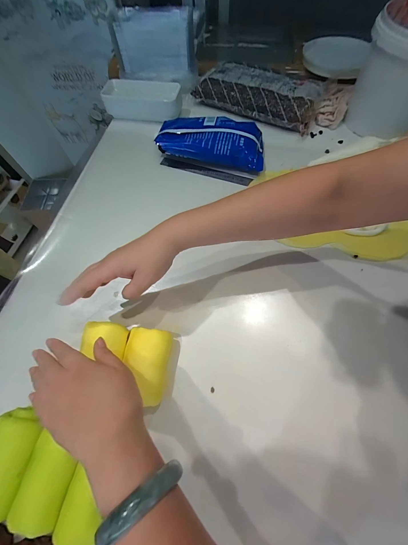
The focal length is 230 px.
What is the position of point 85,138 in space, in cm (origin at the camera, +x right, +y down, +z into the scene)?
(-66.5, -75.0, 127.1)

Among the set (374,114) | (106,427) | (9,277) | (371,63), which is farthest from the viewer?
(9,277)

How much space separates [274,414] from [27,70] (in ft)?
5.019

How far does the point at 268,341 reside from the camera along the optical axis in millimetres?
366

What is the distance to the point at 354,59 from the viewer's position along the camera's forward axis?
721mm

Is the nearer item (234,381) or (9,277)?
(234,381)

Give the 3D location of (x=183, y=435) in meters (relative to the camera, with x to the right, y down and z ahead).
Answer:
(-0.028, 0.225, 0.314)

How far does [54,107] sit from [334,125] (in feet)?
4.197

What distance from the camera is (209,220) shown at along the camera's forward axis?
283 millimetres

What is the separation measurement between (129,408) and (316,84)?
79.2cm

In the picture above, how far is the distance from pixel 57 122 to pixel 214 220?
140.3 centimetres

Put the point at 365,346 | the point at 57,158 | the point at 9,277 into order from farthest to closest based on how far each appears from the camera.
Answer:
the point at 57,158
the point at 9,277
the point at 365,346

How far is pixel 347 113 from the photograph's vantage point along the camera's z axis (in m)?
0.567

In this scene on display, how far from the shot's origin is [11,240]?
149.0 cm

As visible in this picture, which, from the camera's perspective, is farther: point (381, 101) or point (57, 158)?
point (57, 158)

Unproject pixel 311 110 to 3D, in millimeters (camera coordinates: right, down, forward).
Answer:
(255, -386, 543)

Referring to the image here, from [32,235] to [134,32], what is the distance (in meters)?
1.454

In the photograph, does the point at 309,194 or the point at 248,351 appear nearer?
the point at 309,194

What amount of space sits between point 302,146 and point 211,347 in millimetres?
518

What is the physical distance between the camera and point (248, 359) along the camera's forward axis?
0.357m

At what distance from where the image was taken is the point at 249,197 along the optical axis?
0.967ft

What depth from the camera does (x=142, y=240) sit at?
293 millimetres

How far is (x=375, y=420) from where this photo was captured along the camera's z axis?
0.309m
